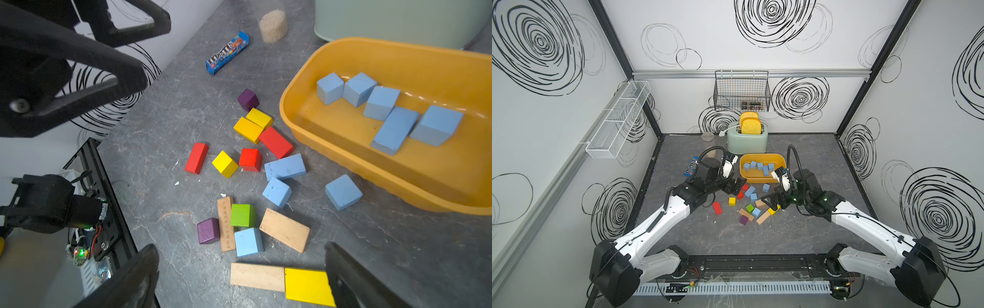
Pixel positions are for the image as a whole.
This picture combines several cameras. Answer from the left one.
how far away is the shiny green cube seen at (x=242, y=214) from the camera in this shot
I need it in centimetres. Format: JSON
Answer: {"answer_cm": 25.2}
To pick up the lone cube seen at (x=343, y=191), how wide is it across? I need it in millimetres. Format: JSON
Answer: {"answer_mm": 34}
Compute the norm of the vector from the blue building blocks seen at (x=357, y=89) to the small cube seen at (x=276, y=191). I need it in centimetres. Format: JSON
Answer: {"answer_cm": 18.6}
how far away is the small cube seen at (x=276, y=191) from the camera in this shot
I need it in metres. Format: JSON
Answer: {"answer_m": 0.245}
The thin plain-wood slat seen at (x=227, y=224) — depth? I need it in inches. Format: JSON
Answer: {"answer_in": 10.7}
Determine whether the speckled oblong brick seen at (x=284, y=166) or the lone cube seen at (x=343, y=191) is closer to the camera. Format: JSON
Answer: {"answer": "lone cube"}
